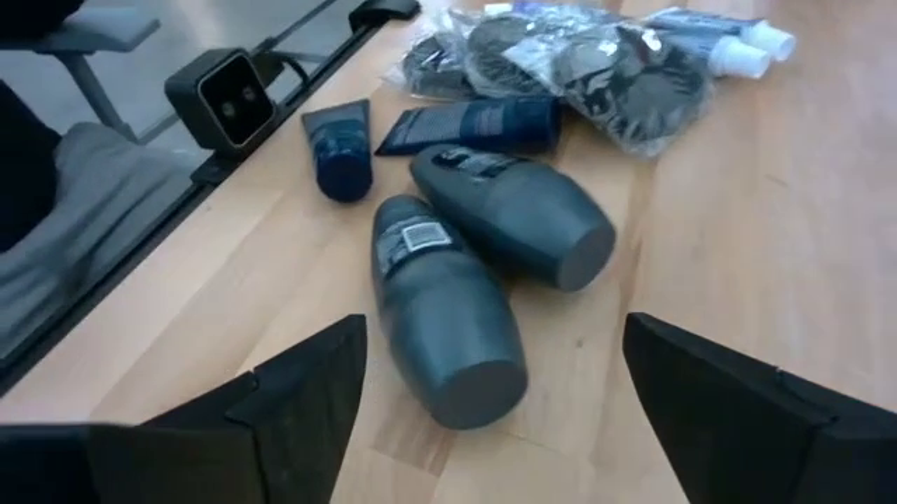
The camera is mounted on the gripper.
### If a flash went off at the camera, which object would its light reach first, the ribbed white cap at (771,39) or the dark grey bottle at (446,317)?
the dark grey bottle

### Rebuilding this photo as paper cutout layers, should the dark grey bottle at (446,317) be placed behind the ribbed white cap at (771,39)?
no

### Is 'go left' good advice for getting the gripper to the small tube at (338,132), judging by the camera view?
yes

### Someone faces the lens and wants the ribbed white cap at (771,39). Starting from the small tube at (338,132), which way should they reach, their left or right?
left

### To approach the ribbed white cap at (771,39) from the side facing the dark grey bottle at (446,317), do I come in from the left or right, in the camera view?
left

